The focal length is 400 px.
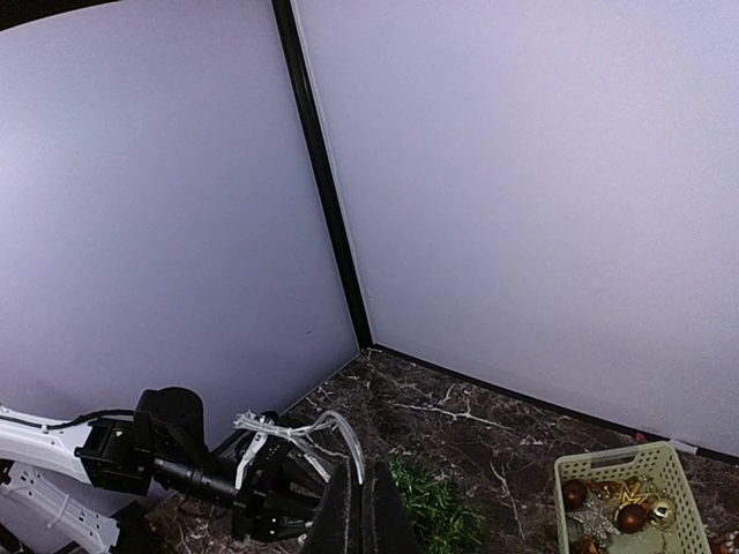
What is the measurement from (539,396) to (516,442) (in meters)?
0.141

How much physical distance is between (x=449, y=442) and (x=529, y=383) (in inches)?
8.46

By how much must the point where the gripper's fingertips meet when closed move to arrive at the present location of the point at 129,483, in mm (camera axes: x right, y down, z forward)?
(-246, 168, 243)

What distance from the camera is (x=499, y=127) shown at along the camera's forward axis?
1.904 ft

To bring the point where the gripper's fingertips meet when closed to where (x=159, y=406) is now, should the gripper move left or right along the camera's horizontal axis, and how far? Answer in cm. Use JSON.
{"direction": "left", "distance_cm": 19.5}

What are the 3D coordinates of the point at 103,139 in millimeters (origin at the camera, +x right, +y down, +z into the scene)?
(-439, -238, 553)

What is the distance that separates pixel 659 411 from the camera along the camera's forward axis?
55.4cm

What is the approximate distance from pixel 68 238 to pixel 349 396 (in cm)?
67.3

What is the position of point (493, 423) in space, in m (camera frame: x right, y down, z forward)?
(0.266, 0.286, 0.715)

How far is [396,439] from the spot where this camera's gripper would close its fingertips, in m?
0.705

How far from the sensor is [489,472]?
0.615 m

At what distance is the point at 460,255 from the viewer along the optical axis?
756 millimetres

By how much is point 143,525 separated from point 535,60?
1085 mm

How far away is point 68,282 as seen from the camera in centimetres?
55.2

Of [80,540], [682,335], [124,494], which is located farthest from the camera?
[124,494]

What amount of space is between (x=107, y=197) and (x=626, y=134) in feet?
2.707

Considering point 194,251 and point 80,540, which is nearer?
point 80,540

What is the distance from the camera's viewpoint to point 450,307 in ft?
2.730

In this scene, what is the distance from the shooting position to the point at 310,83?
2.687 feet

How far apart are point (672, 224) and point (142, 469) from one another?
0.747m

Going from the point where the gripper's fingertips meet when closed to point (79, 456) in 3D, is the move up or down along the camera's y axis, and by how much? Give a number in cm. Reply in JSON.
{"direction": "down", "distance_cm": 13.9}

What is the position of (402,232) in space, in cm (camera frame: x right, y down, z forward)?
(9.3, -9.7, 83.9)

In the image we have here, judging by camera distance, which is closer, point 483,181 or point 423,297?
point 483,181

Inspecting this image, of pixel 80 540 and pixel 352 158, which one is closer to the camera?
pixel 80 540

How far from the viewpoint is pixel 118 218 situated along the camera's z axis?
60.4 centimetres

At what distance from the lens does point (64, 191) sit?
0.521 meters

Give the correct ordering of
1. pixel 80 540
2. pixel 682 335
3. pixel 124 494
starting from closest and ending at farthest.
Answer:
pixel 80 540
pixel 682 335
pixel 124 494
